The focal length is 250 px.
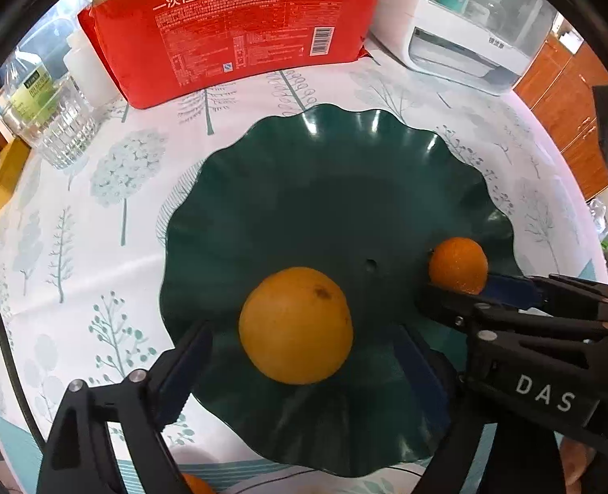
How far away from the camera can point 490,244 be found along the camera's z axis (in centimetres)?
14.8

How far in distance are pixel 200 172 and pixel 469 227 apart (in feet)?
0.631

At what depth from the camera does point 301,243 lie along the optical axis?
14.8 cm

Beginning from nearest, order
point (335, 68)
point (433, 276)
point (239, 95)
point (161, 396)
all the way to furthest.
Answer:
point (161, 396) → point (433, 276) → point (239, 95) → point (335, 68)

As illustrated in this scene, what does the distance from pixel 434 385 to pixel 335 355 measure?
44 mm

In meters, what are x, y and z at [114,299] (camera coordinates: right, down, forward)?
(-0.134, 0.035, 0.134)

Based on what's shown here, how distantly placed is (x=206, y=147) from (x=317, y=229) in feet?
0.381

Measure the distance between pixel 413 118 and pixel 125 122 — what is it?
0.303 metres

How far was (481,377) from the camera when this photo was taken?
0.170ft

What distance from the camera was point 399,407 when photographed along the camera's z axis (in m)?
0.117

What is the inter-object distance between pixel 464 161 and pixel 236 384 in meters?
0.261

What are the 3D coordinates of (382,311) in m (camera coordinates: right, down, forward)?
(0.047, 0.038, 0.139)

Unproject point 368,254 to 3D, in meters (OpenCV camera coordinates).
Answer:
(0.040, 0.005, 0.149)

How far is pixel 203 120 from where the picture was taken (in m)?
0.191

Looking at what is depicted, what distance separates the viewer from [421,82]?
240 millimetres

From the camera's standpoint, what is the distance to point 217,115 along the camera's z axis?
193 mm

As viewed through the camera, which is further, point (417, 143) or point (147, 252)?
point (417, 143)

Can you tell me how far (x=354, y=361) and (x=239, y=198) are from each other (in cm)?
11.9

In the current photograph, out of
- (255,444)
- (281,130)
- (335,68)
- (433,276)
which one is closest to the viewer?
(255,444)

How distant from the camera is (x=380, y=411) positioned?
0.381ft

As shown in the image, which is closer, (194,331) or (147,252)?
(194,331)

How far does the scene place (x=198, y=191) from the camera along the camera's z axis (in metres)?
0.138

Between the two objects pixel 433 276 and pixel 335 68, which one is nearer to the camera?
pixel 433 276
